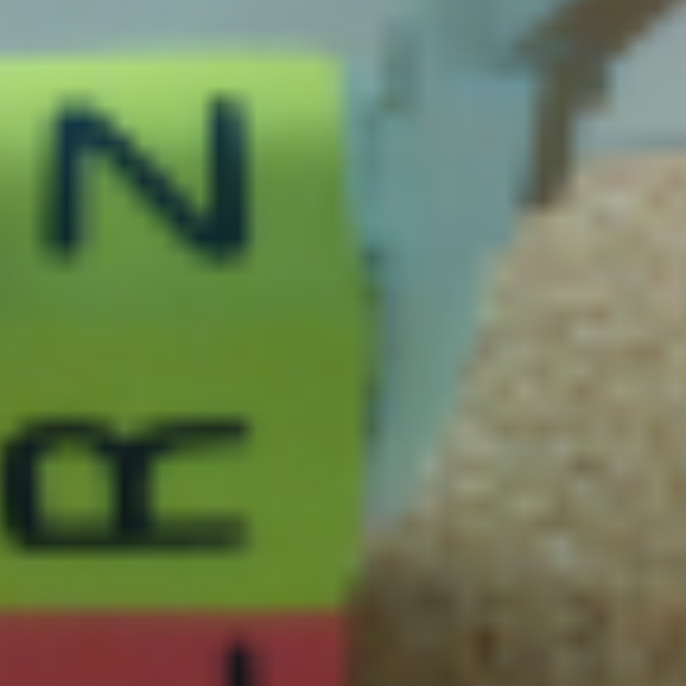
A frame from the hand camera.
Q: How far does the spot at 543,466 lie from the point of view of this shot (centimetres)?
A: Around 23.5 cm.
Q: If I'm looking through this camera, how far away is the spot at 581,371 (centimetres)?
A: 24.7 cm, roughly.
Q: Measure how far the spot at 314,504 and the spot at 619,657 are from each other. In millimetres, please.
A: That's roughly 46 mm.
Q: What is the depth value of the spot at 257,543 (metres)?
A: 0.189 m.
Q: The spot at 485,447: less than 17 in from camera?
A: yes
